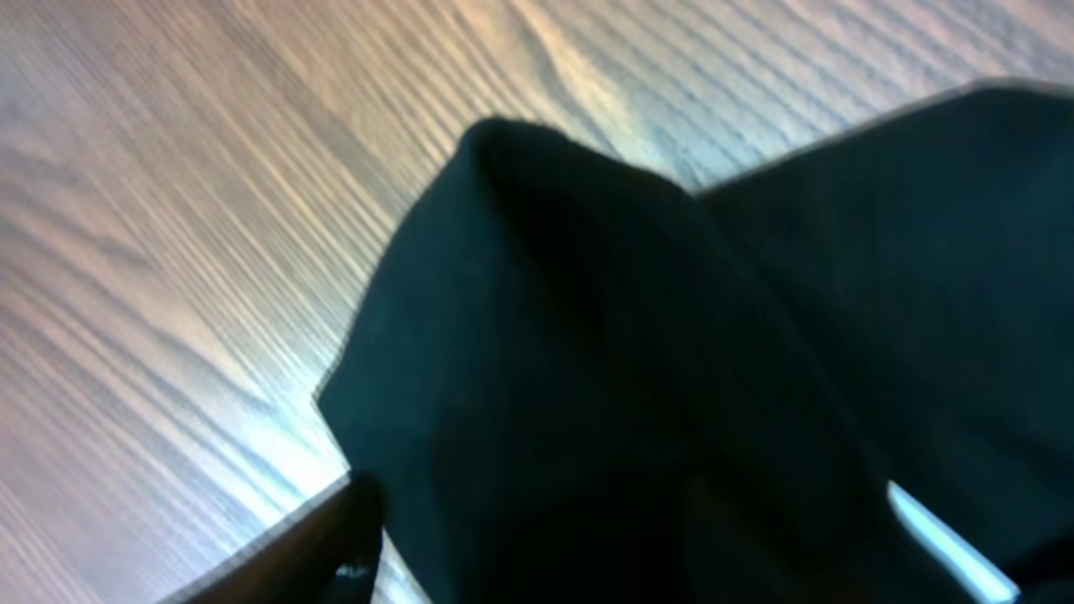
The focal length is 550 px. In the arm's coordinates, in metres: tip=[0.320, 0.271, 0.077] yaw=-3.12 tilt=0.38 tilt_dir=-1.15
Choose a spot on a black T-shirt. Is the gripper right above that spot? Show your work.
Black T-shirt: pixel (638, 336)
Spot straight below the gripper: (570, 392)
Gap right in the image ≈ 0.020 m
Gap up in the image ≈ 0.018 m
Image right, in the arm's axes = (cos(yaw), sin(yaw)) = (cos(-3.12), sin(-3.12)) = (-1.000, -0.022)
Image up, in the arm's axes = (-sin(yaw), cos(yaw)) = (0.022, -1.000)
Move = gap right × image right + gap up × image up = 0.020 × (-1.000, -0.022) + 0.018 × (0.022, -1.000) = (-0.020, -0.018) m
New position = tip + move = (0.320, 0.271) + (-0.020, -0.018) = (0.300, 0.253) m
Distance to move = √((-0.020)² + (-0.018)²) = 0.027 m
Lined up (within 0.02 m)? 0.027 ≥ 0.02, so no
